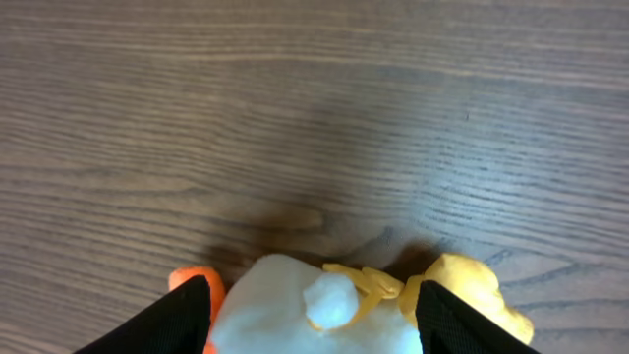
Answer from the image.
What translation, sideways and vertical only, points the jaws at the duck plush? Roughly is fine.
1 mm right; 31 mm down.
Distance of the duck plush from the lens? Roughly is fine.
124 mm.
